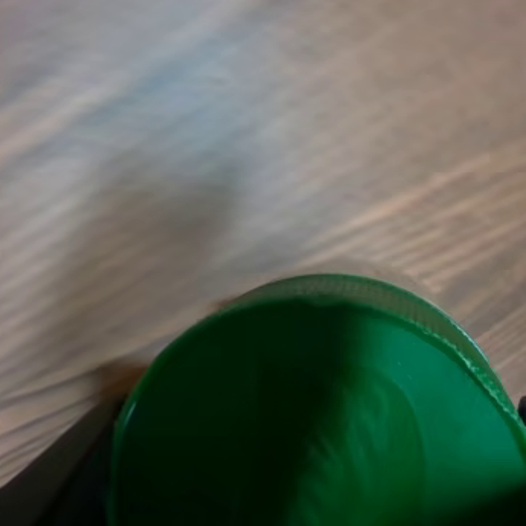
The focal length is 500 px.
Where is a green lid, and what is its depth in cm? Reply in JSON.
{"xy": [319, 412], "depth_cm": 7.2}
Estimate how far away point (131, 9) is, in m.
0.210
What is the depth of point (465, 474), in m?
0.071
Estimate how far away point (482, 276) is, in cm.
26.4
